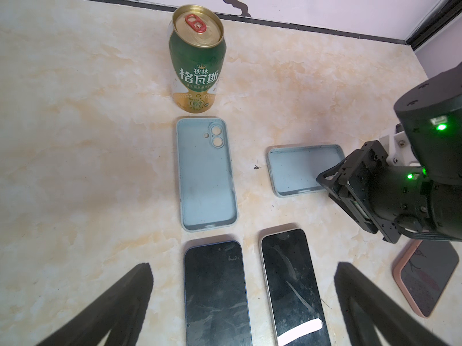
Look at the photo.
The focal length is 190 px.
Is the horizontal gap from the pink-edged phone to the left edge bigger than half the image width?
Yes
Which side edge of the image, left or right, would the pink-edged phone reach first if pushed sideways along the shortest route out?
Right
